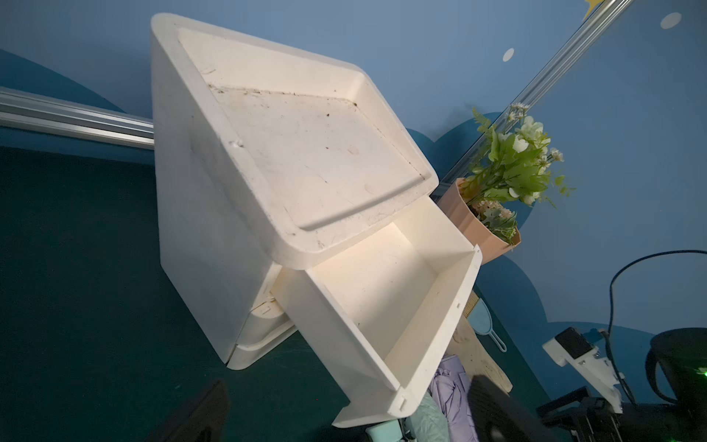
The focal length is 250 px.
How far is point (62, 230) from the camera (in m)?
0.309
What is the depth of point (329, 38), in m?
0.398
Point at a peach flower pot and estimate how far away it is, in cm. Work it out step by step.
Position in the image: (453, 204)
Opposite edges: (448, 189), (497, 256)
Size in pixels = sqrt((497 - 448)^2 + (256 - 189)^2) = 83 px
Real size: about 17.4 cm
Depth = focal length * real size / size in pixels = 250 * 17.4 / 83 = 52.4 cm
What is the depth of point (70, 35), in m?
0.293
